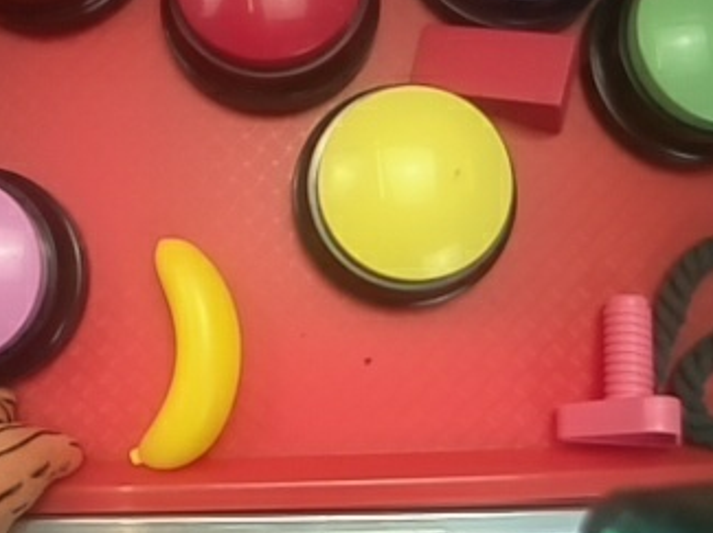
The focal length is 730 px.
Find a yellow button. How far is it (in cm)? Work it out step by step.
Position in the image: (413, 187)
Edge pixels: (297, 193), (514, 193)
Size in pixels = 514 - 297 = 217 px
Physical size ≈ 8.0 cm
Distance = focal length × physical size / size in pixels = 730 × 8.0 / 217 = 26.9 cm
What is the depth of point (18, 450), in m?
0.259
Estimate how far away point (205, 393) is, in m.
0.269
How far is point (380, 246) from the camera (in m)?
0.259
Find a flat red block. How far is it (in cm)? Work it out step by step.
Position in the image: (499, 77)
Edge pixels: (411, 76), (571, 82)
Size in pixels = √((571 - 411)² + (82 - 76)²) = 160 px
Physical size ≈ 6.3 cm
Distance = focal length × physical size / size in pixels = 730 × 6.3 / 160 = 28.7 cm
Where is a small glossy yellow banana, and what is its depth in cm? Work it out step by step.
Position in the image: (194, 354)
Edge pixels: (179, 468), (205, 255)
Size in pixels = √((205 - 179)² + (468 - 255)²) = 215 px
Physical size ≈ 8.2 cm
Distance = focal length × physical size / size in pixels = 730 × 8.2 / 215 = 27.8 cm
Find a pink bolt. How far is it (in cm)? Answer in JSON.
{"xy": [628, 380], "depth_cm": 27.9}
